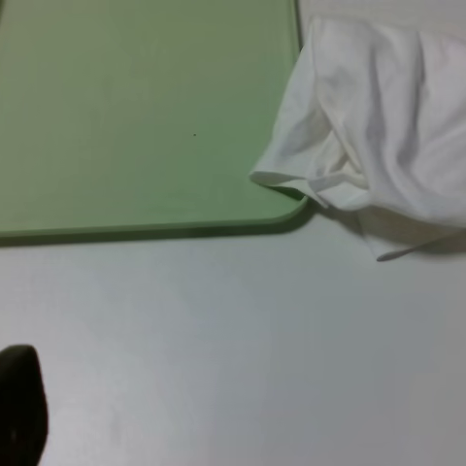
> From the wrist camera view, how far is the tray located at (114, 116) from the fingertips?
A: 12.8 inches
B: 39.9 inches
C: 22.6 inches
A
